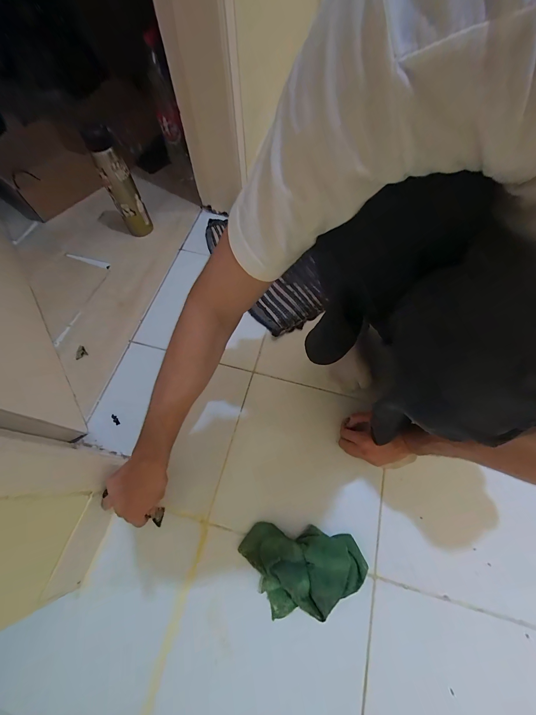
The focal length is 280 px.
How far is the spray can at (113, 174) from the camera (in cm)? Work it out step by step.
Opposite edges: (92, 125), (143, 236)
Physical size ≈ 31.1 cm
Size in the image = √((143 - 92)² + (236 - 125)²) = 122 px
Distance = focal length · physical size / size in the image = 280 · 31.1 / 122 = 71.4 cm
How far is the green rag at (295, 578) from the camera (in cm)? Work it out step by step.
Opposite edges: (241, 555), (363, 555)
Physical size ≈ 19.6 cm
Size in the image = 363 - 241 = 122 px
Distance = focal length · physical size / size in the image = 280 · 19.6 / 122 = 45.0 cm
